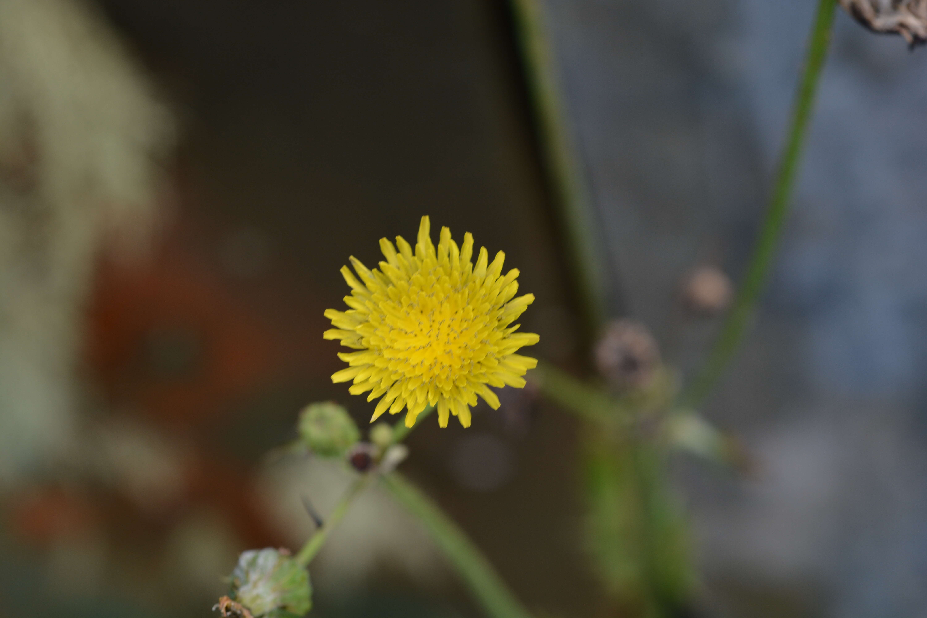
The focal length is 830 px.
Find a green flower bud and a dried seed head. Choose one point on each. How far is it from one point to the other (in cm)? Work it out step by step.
Green flower bud: at (327, 429), depth ≈ 7.7 cm
Dried seed head: at (627, 354), depth ≈ 12.4 cm
Offset across the image ≈ 3.7 cm
Depth offset = 12.4 - 7.7 = 4.7 cm
Distance = √(offset across the image² + depth offset²) = √(3.7² + 4.7²) = 6.0 cm
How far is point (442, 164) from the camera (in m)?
0.17
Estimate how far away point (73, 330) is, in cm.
15.7
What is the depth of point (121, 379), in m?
0.17
